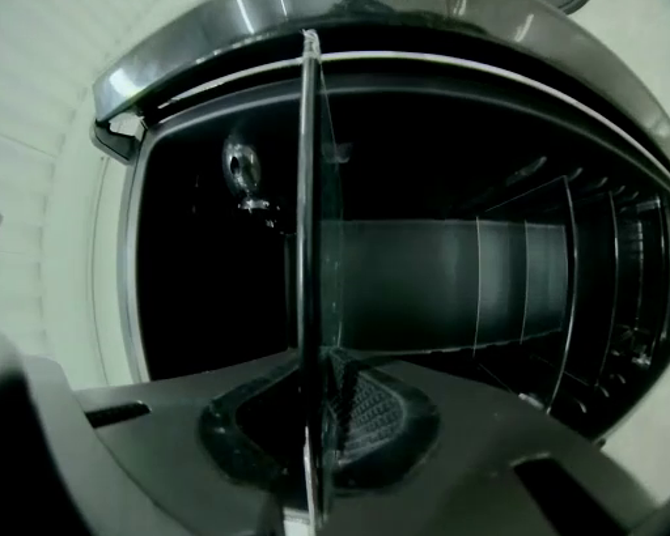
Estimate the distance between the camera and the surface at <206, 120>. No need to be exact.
Roughly 101mm
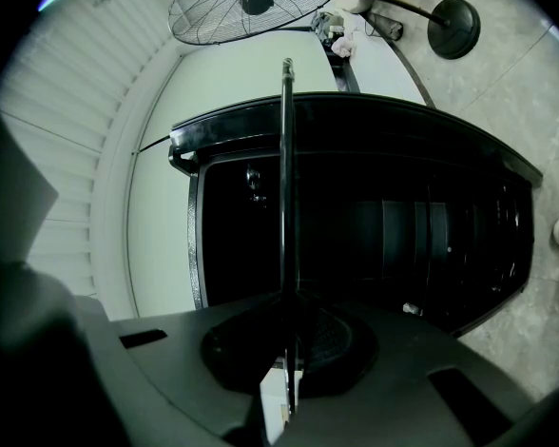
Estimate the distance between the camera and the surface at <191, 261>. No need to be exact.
Roughly 215mm
